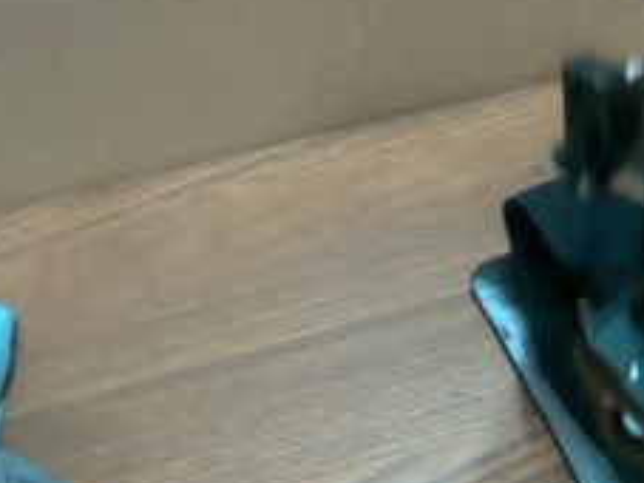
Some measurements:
<question>Pixel (390, 169) is how far from the camera in millimetres? Just the number.</question>
<answer>623</answer>
<question>Need the farther of pixel (435, 473) and pixel (15, 29) from the camera.</question>
<answer>pixel (15, 29)</answer>
<question>Find the distance between pixel (202, 32) and pixel (435, 473). I need it in millimetres. Just the number.</question>
<answer>300</answer>
